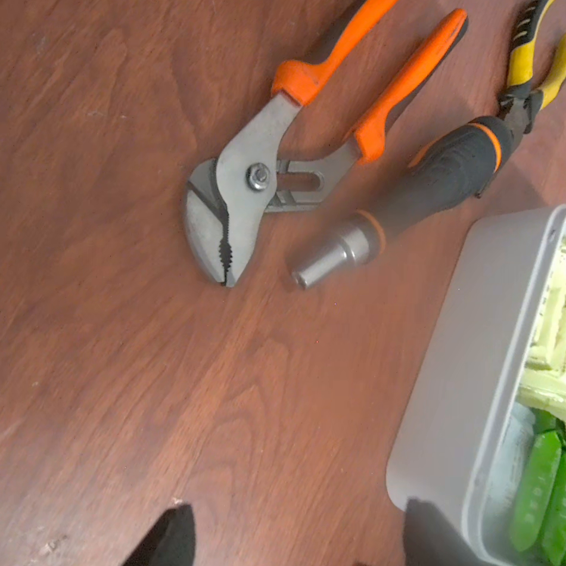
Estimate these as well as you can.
1. Camera distance of the black screwdriver handle at (452, 170)?
[1] 97mm
[2] 142mm
[3] 66mm
[4] 208mm
[4]
2. Would a ruler show the black screwdriver handle at (452, 170) as wider than 15mm?
[1] No
[2] Yes
[2]
